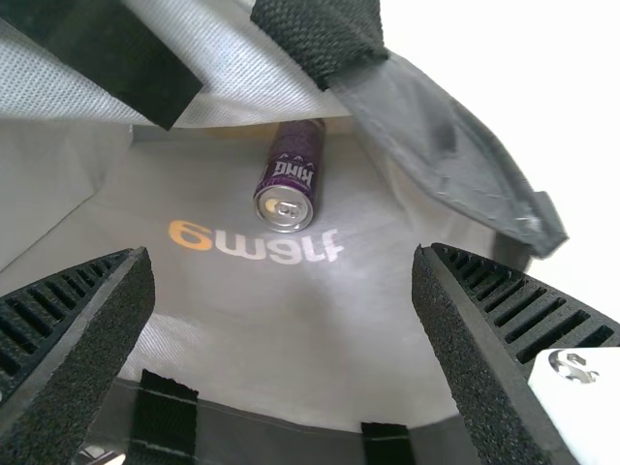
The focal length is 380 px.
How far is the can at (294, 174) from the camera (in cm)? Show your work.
Actual span ~ 5.2 cm
Edges: (264, 170), (317, 178)
Apparent span = sqrt((317 - 264)**2 + (178 - 170)**2) = 54 px
Depth = focal length * actual span / apparent span = 380 * 5.2 / 54 = 36.6 cm
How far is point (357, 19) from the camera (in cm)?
10.8
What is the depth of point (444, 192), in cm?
11.3
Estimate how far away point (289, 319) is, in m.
0.27
